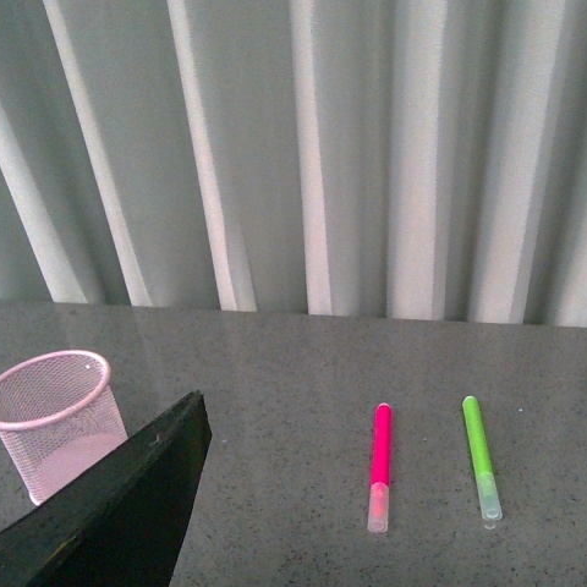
The pink cup sits on which side of the fingers, left or right? Return JSON. -> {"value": "left"}
how far do the fingers have to go forward to get to the pink pen
[millimetres] Return JSON. -> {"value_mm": 199}
How much reach is still needed along the approach axis to get level with the pink cup, in millimetres? Return JSON. -> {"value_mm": 163}
In the wrist-mounted camera's picture, how far above or below the tool's aim does the pink cup appear, in millimetres? Return JSON. Use signs: + is up. -> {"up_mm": -162}
